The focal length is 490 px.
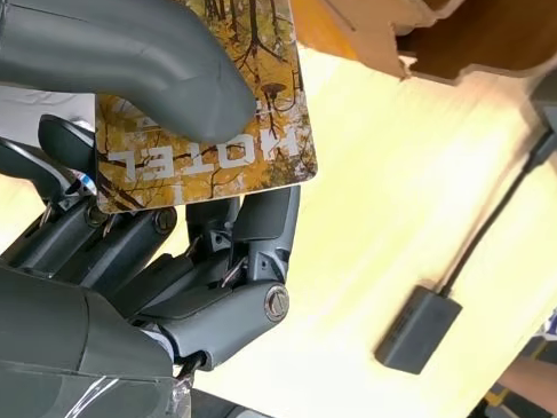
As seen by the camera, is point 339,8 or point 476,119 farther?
point 476,119

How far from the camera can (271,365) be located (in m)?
0.37

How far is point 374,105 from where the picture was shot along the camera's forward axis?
32.5cm

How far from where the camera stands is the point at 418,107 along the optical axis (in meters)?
0.34

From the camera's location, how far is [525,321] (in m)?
0.52

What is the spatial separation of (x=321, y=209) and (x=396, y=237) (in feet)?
0.26

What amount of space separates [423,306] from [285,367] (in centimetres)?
12.3

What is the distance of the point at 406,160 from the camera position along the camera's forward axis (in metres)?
0.36

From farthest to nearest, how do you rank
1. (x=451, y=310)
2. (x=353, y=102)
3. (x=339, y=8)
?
(x=451, y=310), (x=353, y=102), (x=339, y=8)

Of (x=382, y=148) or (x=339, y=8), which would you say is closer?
(x=339, y=8)

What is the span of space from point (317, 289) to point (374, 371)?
11.9 cm

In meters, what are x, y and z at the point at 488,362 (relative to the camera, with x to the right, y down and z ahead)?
(0.211, 0.154, 0.515)

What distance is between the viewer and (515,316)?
505 mm

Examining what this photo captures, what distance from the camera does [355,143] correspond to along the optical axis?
328mm

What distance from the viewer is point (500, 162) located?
0.40 meters

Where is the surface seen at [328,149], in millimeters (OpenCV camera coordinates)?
(32, -38, 320)

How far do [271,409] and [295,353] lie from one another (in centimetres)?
5.2

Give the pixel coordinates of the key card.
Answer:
[271,49]
